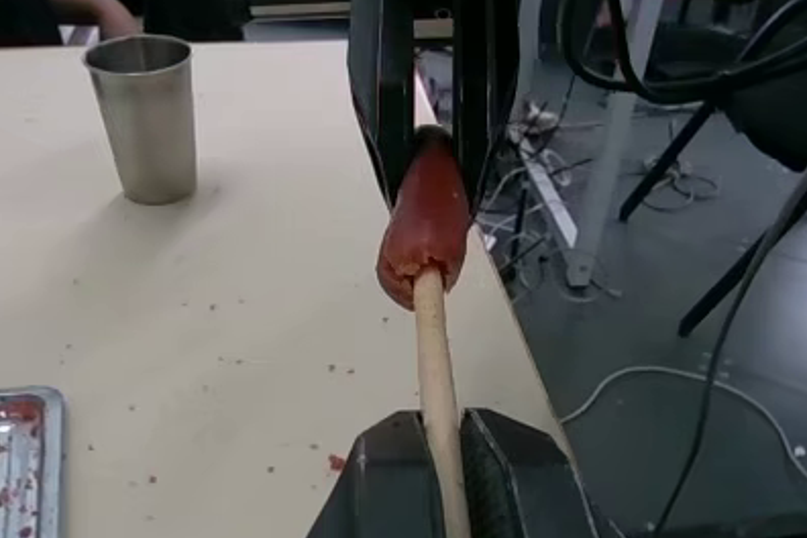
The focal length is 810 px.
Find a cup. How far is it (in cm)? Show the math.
Location: (143, 117)
Edges: (136, 35), (146, 204)
Size in the image = √((146 − 136)² + (204 − 35)²) = 169 px
Real size ≈ 9.9 cm
Depth = focal length × real size / size in the image = 810 × 9.9 / 169 = 47.4 cm
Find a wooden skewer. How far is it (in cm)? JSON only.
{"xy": [439, 396], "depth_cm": 10.0}
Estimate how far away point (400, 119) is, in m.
0.17
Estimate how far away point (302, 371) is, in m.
0.39
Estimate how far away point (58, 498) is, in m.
0.32
